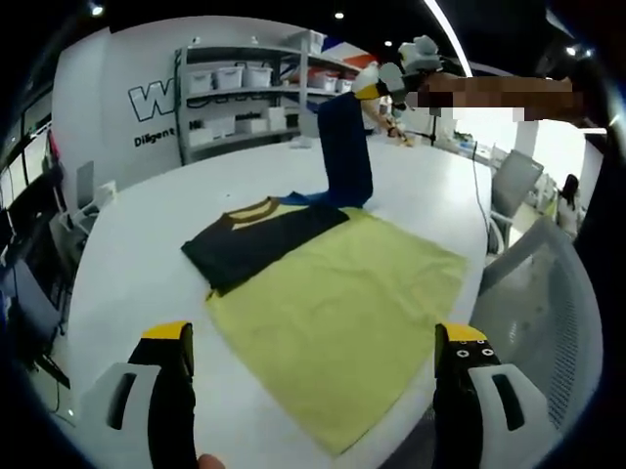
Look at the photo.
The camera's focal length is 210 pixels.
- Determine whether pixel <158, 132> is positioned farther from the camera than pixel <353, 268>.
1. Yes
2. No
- 1
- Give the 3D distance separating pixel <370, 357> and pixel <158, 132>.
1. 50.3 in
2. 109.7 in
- 2
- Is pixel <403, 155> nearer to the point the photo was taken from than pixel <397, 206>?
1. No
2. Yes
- 1
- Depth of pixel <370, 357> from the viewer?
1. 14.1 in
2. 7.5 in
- 2
